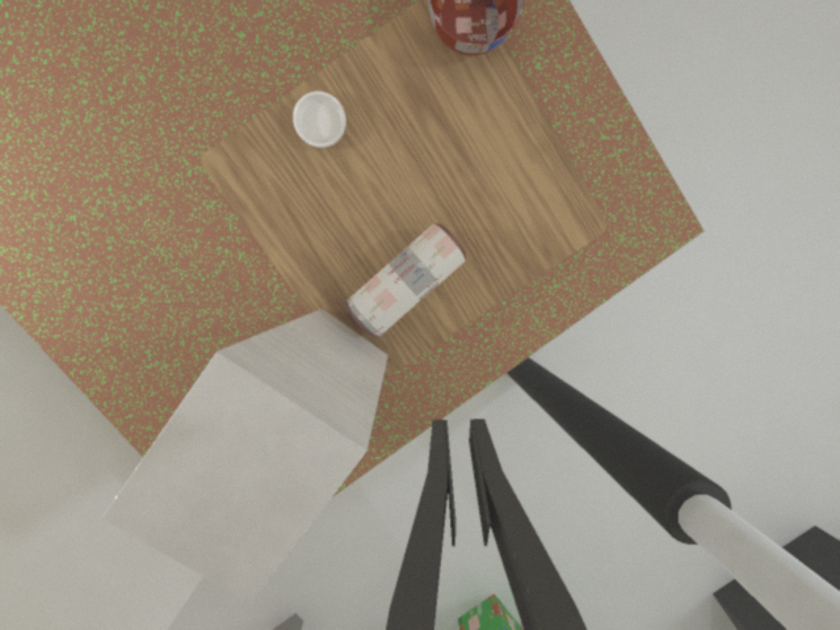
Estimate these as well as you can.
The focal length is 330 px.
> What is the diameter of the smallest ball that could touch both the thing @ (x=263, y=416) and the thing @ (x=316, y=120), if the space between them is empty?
17.6 cm
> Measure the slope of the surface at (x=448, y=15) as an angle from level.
1°
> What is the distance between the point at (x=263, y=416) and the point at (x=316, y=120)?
32.6 cm
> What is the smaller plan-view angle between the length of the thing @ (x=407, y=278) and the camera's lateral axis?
41°
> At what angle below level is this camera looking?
83°
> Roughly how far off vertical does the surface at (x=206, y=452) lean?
90°
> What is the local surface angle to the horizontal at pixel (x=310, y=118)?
1°
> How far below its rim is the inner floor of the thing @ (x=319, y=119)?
1.0 cm
